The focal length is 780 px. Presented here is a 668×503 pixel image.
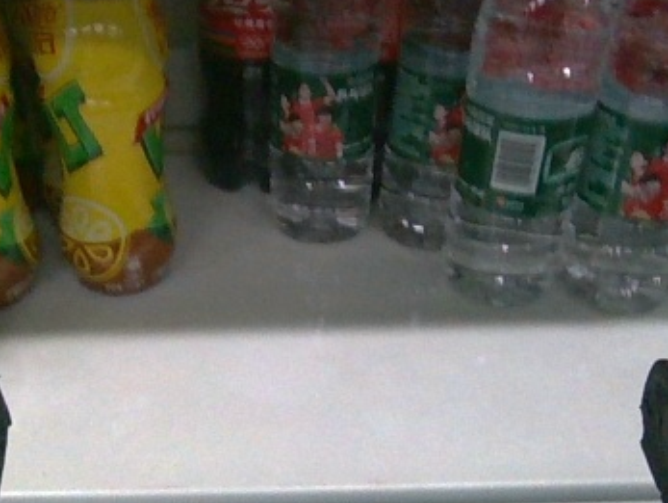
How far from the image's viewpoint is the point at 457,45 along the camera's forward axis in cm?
42.5

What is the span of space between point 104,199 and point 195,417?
0.124m

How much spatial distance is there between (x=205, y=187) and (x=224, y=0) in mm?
140

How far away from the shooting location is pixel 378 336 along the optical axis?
1.386 feet

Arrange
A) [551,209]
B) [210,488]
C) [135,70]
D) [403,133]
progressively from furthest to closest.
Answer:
[403,133], [551,209], [135,70], [210,488]

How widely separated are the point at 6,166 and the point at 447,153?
0.808 feet

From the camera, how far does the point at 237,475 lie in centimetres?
33.2

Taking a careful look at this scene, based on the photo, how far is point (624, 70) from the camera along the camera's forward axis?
0.384 m

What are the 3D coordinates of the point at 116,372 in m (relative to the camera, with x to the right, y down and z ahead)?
(-0.110, 0.061, 0.379)

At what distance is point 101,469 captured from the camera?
0.327 meters

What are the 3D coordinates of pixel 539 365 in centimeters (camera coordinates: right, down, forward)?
(10.4, 5.9, 41.0)

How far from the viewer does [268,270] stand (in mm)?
468

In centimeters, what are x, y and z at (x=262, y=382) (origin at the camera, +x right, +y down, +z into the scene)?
(-3.6, 6.5, 38.3)

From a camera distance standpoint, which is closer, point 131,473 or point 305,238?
point 131,473

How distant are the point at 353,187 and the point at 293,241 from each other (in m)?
0.053

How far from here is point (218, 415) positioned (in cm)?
36.2

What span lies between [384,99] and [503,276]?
13.0 centimetres

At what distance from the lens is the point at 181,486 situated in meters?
0.324

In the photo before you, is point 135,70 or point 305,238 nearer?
point 135,70

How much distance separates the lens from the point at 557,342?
1.401 feet

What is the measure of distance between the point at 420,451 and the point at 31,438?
0.576ft

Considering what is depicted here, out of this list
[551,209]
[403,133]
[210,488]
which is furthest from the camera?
[403,133]

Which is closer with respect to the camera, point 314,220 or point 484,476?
point 484,476
